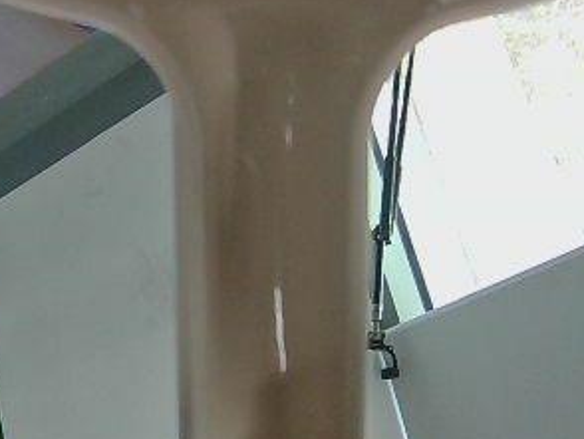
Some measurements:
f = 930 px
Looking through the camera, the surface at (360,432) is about 14.9 cm away.
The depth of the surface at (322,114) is 14.9 cm.
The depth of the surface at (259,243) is 14.6 cm.
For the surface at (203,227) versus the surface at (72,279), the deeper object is the surface at (72,279).
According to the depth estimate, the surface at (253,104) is 14.8 cm from the camera.
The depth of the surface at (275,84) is 15.0 cm.
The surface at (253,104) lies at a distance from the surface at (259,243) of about 2.2 cm.
